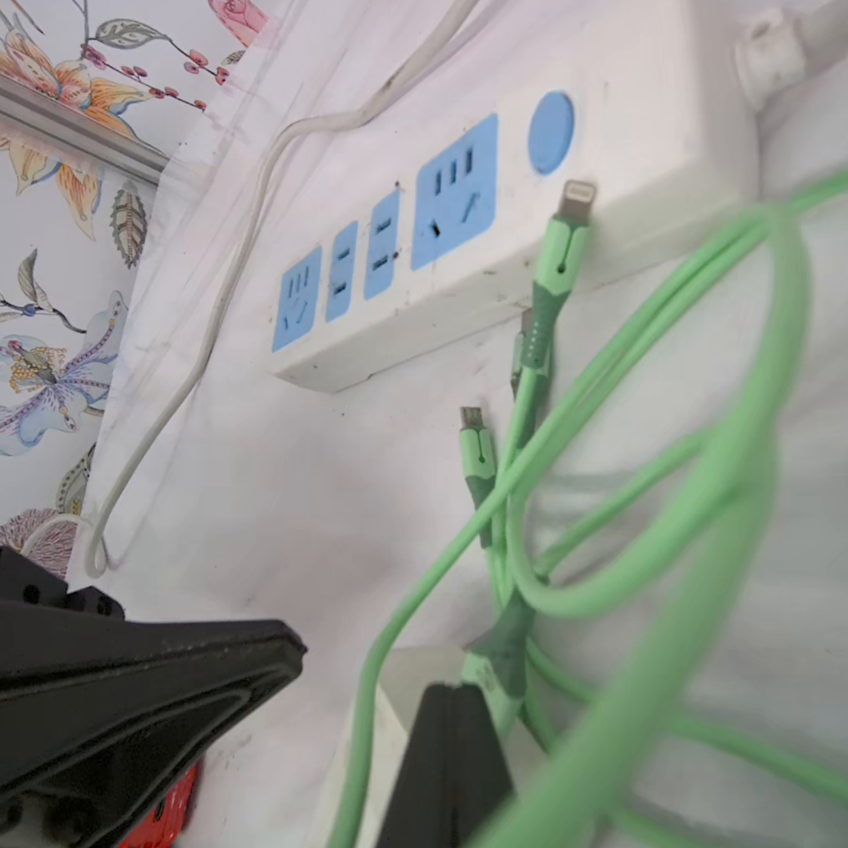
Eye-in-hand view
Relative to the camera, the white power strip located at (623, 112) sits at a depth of 0.112 metres.
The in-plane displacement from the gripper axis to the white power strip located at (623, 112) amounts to 0.033 metres to the right and 0.087 metres up.
